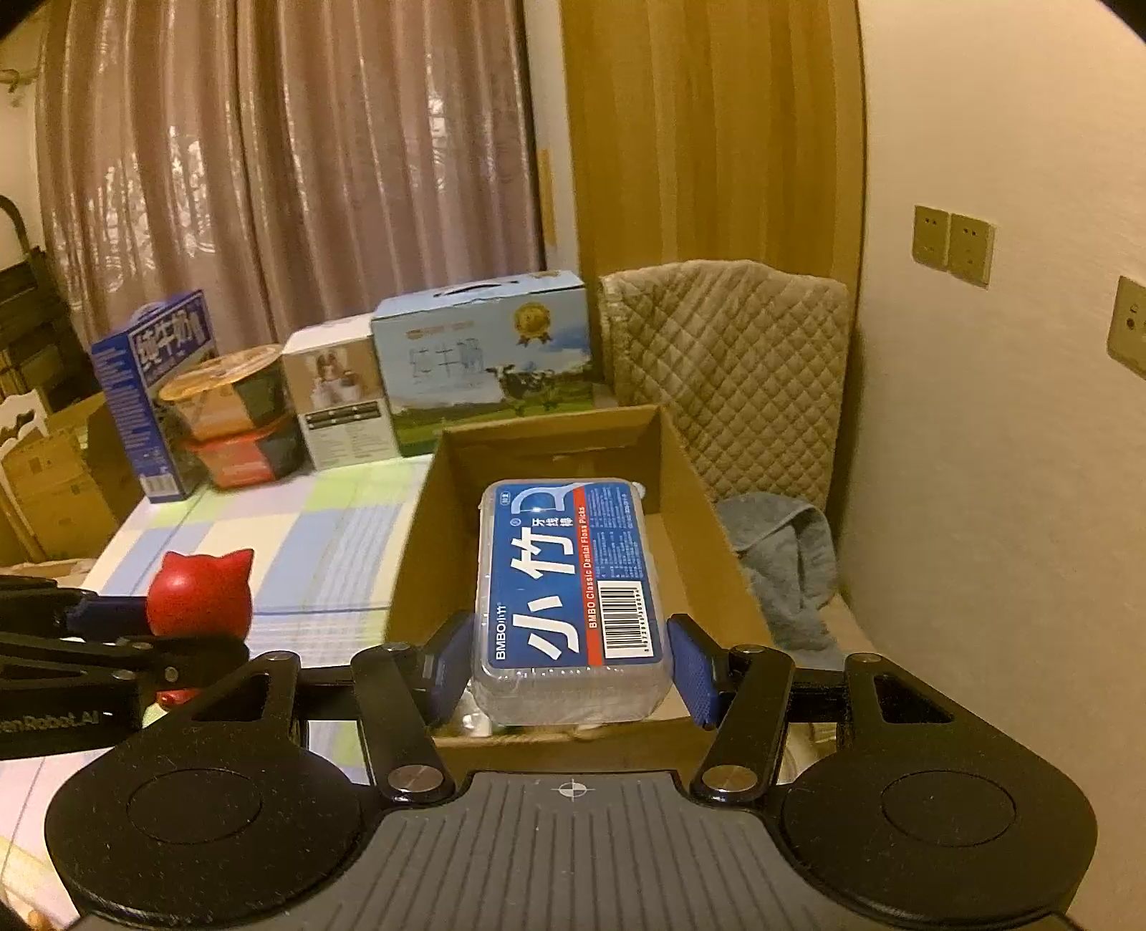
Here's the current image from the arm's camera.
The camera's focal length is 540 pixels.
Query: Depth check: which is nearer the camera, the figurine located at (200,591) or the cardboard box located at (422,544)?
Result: The closer one is the figurine.
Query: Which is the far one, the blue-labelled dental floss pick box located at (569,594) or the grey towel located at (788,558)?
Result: Probably the grey towel.
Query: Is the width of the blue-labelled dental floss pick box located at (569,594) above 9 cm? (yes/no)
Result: No
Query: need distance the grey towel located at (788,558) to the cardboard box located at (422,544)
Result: The distance is about 0.617 m.
